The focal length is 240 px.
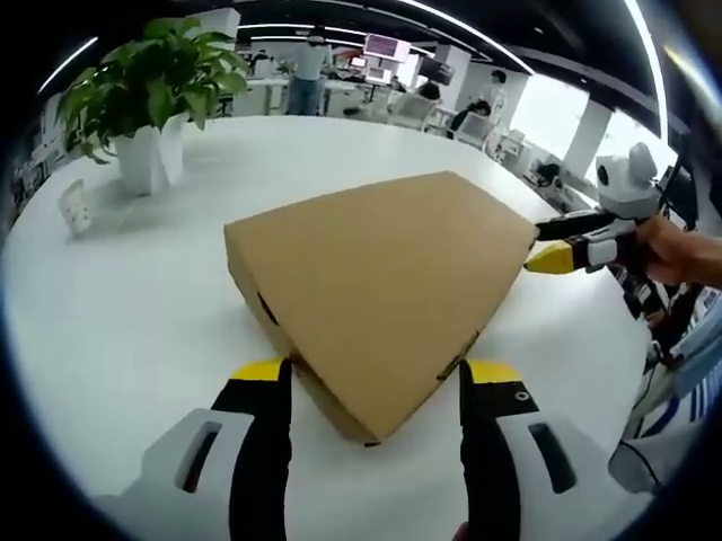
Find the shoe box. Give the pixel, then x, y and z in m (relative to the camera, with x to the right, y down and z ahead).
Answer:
(377,286), at (0.003, 0.013, 0.128)

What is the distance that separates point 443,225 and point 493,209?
0.331 feet

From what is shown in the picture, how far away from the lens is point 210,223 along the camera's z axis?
260 mm

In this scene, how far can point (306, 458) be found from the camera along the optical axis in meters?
0.121

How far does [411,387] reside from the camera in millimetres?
95

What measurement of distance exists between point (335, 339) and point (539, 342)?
0.276 metres

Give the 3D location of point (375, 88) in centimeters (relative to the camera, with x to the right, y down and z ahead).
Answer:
(5.2, -228.7, 253.9)

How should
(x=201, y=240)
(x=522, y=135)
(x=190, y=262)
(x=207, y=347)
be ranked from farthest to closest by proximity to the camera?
(x=522, y=135) → (x=201, y=240) → (x=190, y=262) → (x=207, y=347)

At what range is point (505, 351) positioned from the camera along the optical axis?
0.728 ft

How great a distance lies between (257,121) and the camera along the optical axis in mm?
643

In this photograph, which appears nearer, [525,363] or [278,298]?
[278,298]

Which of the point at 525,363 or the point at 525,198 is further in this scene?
the point at 525,198

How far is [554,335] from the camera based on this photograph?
0.822 feet

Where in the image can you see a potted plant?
(141, 95)

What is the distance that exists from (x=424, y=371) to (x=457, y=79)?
22.899 feet

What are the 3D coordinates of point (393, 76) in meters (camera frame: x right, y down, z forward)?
(0.323, -2.745, 2.725)

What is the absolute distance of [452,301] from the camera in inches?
5.22

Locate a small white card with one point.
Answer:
(73, 207)

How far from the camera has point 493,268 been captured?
164 mm

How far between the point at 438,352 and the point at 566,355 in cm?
27.6

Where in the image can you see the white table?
[124,303]
